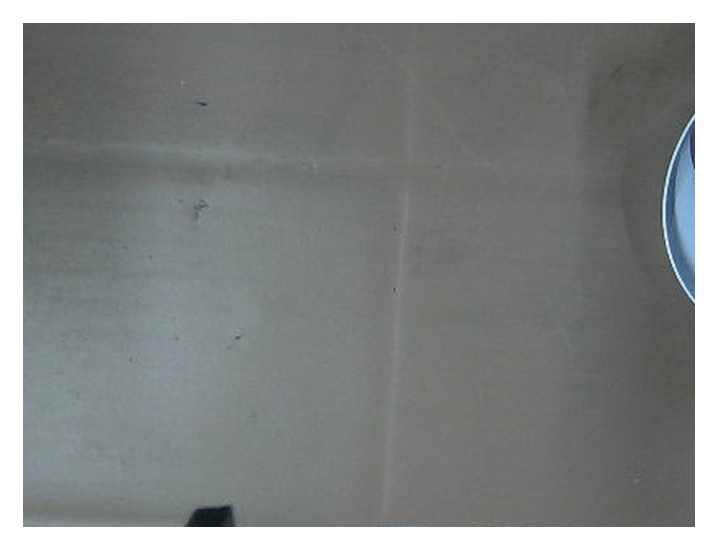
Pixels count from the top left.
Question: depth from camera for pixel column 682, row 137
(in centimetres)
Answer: About 41.5 centimeters.

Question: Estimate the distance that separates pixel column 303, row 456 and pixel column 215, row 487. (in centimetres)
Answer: About 6.0 centimeters.

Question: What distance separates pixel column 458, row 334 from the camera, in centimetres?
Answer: About 46.4 centimeters.

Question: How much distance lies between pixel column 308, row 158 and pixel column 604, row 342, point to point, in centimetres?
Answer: About 21.4 centimeters.

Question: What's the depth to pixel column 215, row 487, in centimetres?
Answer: About 49.1 centimeters.

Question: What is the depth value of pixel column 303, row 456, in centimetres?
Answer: About 48.5 centimeters.

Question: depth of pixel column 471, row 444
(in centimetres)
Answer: About 48.1 centimeters.

